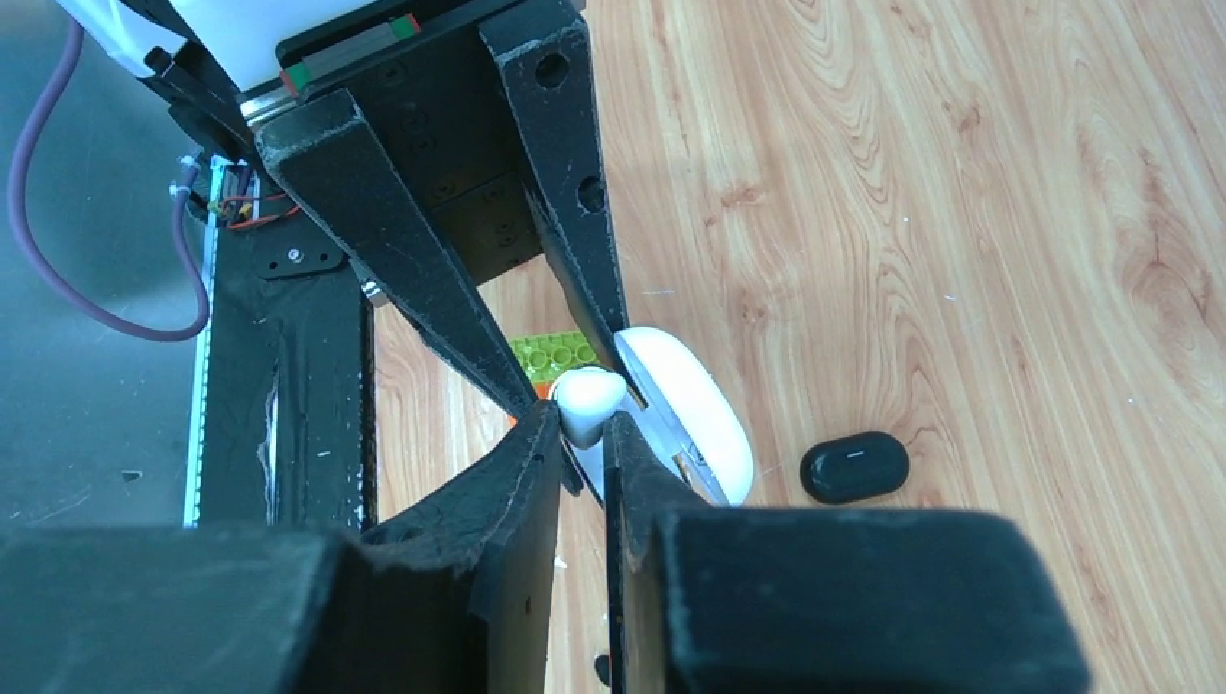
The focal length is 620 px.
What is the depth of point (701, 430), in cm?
14.5
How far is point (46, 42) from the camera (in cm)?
56.9
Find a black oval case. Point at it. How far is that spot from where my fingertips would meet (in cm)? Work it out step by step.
Where the fingertips would meet: pixel (581, 418), depth ≈ 14.9 cm
Black oval case: pixel (855, 466), depth ≈ 37.9 cm
Ahead = object depth − fingertip depth = 37.9 − 14.9 = 23.0 cm
Right of the fingertips ≈ 15.8 cm
Down from the fingertips ≈ 5.7 cm
Distance = √(ahead² + right² + down²) = √(23.0² + 15.8² + 5.7²) = 28.5 cm
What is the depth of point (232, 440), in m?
0.441
